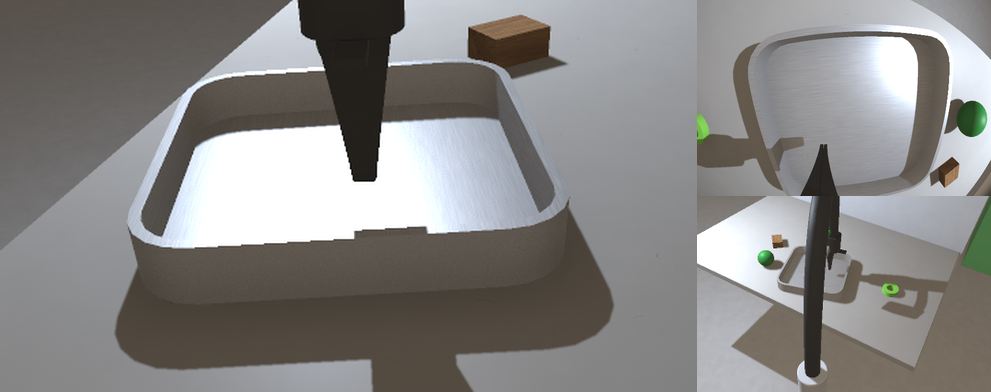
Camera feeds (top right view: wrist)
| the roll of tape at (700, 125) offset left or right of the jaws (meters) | 0.227 to the left |
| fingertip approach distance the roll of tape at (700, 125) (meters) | 0.011 |
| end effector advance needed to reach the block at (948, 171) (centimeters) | 0.7 |
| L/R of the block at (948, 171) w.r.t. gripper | right |
